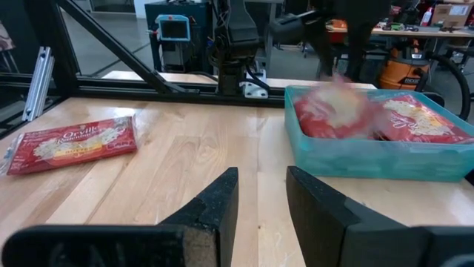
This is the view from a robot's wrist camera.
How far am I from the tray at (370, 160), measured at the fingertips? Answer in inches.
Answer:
10 inches away.
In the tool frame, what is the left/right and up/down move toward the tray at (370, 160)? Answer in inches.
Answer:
It's 6 inches right and 3 inches down in the gripper's frame.
